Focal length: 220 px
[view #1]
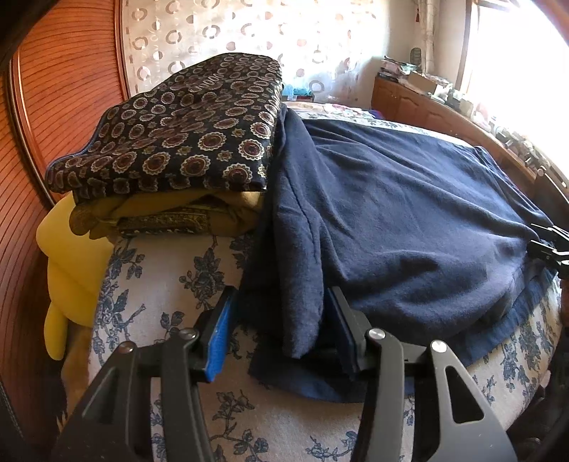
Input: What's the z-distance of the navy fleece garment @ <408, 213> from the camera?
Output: 16 centimetres.
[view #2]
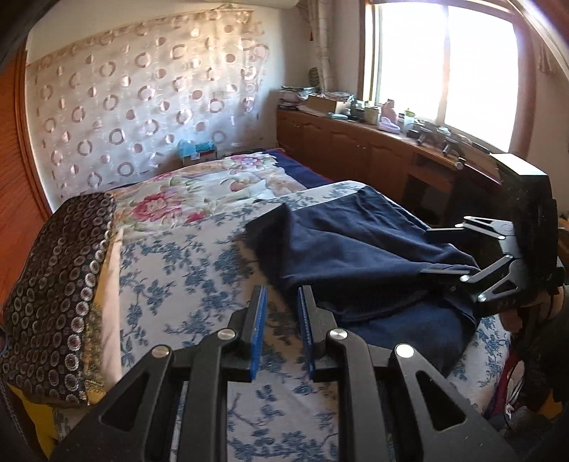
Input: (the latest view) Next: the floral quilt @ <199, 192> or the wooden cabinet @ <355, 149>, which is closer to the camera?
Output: The floral quilt.
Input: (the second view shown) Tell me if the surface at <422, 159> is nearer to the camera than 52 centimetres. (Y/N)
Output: N.
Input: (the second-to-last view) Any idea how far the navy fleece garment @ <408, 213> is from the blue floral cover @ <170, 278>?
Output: 18 centimetres.
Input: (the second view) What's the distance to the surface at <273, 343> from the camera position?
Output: 20 centimetres.
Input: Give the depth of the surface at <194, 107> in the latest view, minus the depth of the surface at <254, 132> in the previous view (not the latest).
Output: 145 centimetres.
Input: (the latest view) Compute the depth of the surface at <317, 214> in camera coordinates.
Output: 35 centimetres.
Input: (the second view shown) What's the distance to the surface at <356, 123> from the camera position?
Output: 141 centimetres.
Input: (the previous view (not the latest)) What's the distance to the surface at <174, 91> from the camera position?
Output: 17 centimetres.
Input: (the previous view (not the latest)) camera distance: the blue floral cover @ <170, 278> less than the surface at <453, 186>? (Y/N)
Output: Y.
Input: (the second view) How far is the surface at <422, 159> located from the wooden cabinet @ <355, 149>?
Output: 51 centimetres.
